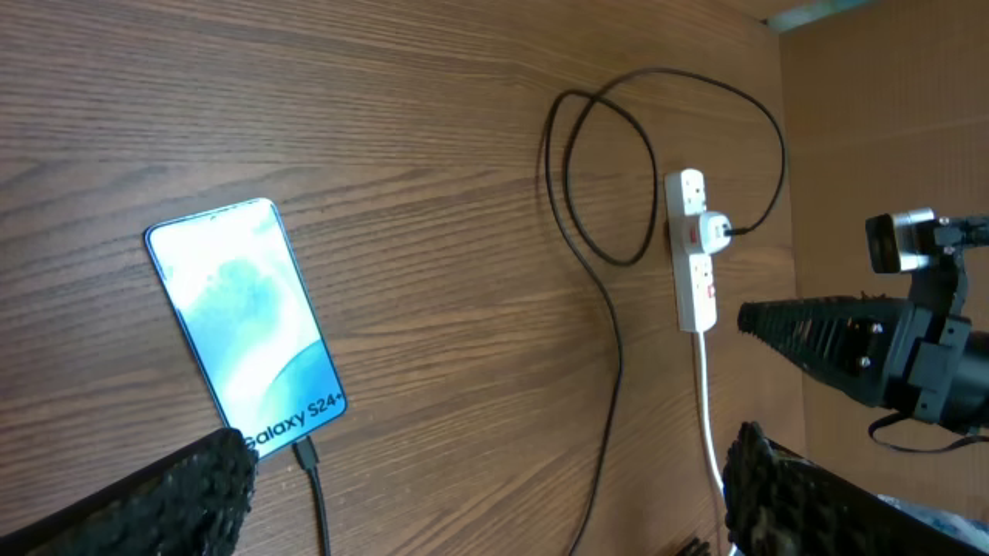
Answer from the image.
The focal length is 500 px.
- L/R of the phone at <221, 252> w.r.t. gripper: left
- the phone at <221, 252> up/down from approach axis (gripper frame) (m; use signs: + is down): 0.048
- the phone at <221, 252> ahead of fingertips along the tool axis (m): 0.212
